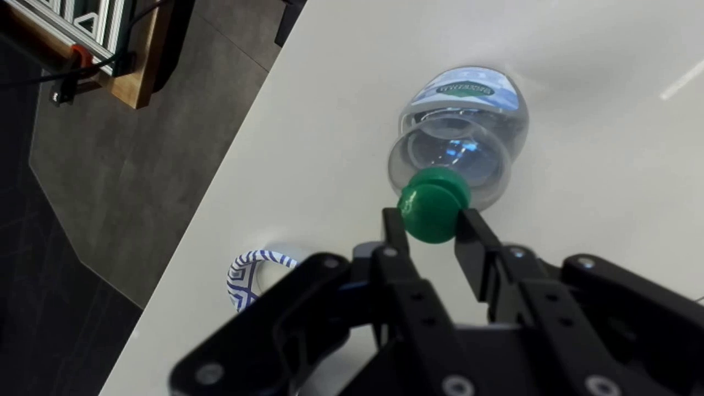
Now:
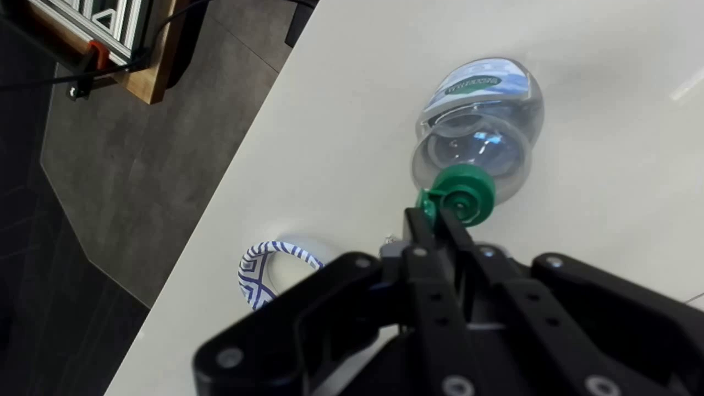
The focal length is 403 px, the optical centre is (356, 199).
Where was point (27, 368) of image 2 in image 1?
[20, 370]
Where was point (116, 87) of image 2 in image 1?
[101, 91]
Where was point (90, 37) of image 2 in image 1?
[72, 41]
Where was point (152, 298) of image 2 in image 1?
[145, 299]
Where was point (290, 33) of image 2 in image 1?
[279, 32]
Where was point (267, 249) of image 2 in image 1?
[255, 258]
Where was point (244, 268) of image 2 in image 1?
[232, 277]
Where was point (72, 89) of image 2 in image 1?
[55, 94]
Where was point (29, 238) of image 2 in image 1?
[20, 240]
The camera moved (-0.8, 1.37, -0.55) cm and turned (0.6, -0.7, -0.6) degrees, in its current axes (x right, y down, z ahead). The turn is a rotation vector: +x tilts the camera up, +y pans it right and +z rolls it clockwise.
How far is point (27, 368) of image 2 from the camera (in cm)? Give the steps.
In image 1: (20, 370)
Lens distortion: small
Corrected for the turn = (20, 370) rotated by (-0.6, 0.7, 0.6) degrees = (25, 370)
Parallax in x = 25 - 27 = -2 px, too small to triangulate
Depth ≈ 325.7 cm
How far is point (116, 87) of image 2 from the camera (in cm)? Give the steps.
In image 1: (101, 91)
Lens distortion: small
Corrected for the turn = (101, 91) rotated by (-0.6, 0.7, 0.6) degrees = (110, 94)
Parallax in y = 94 - 87 = 7 px, too small to triangulate
Depth ≈ 169.3 cm
